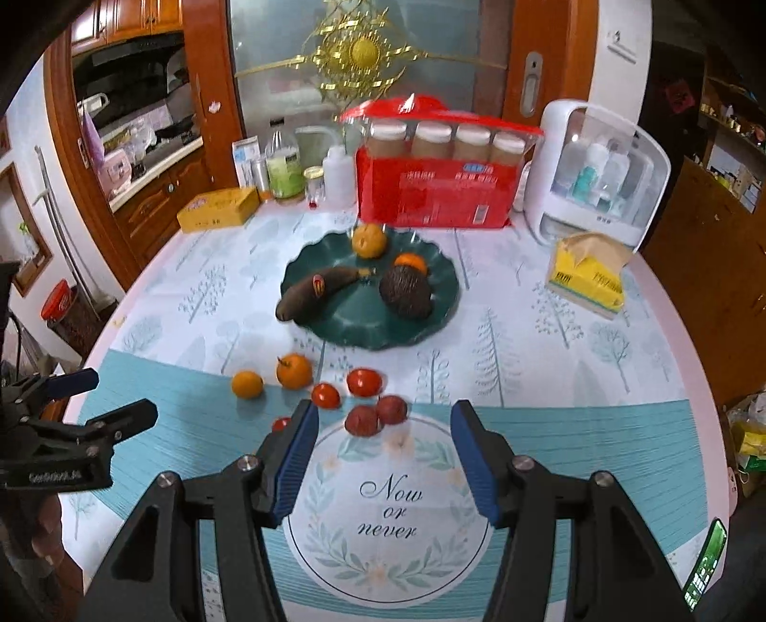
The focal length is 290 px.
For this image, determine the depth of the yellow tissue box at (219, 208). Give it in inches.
19.6 in.
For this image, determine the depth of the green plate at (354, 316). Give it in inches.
14.5 in.
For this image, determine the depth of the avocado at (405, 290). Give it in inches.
13.1 in.
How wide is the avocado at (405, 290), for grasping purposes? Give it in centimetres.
6.2 cm.
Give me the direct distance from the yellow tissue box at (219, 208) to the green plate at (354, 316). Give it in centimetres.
40.3 cm.
